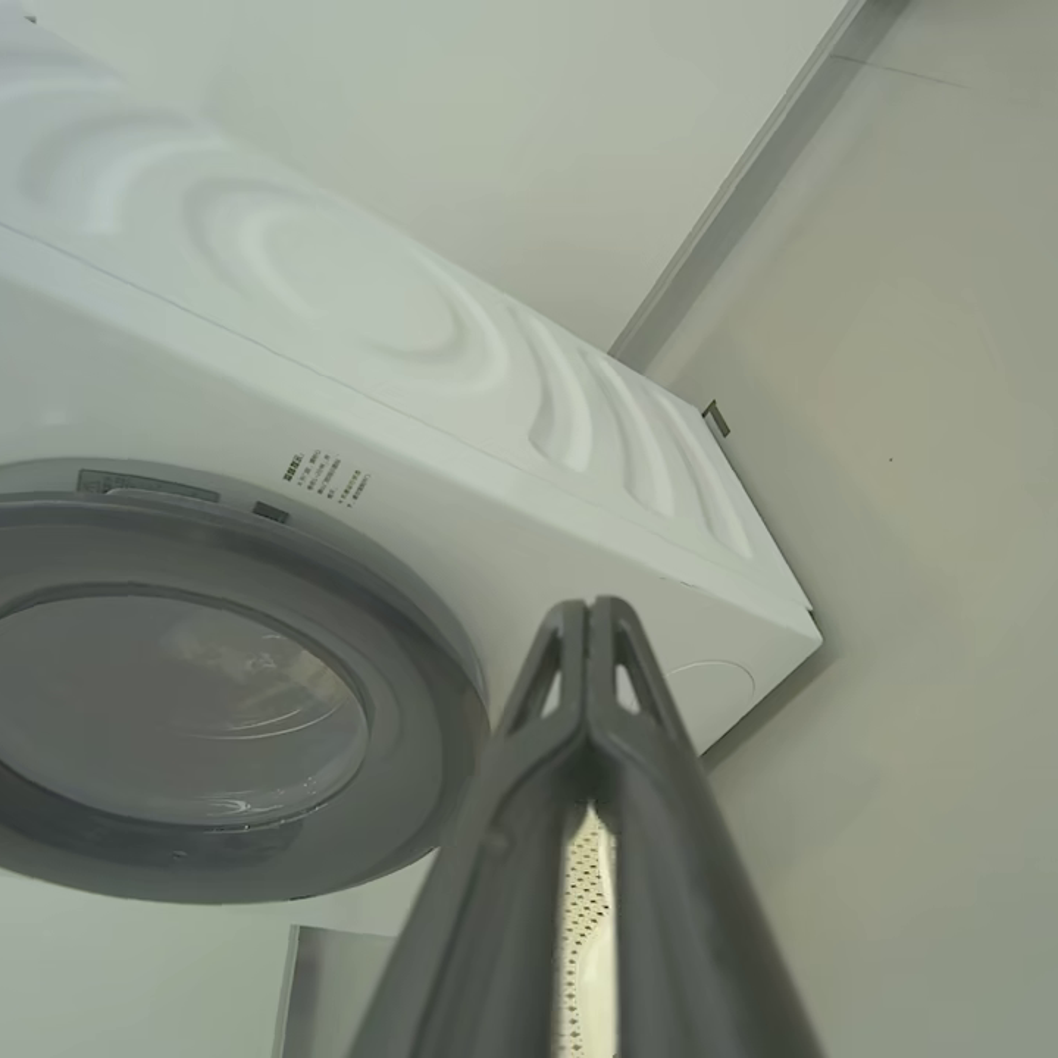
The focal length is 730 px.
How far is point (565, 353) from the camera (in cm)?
76.3
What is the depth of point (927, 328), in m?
0.696
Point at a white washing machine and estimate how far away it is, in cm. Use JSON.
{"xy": [150, 482], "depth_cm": 43.2}
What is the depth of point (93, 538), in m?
0.402
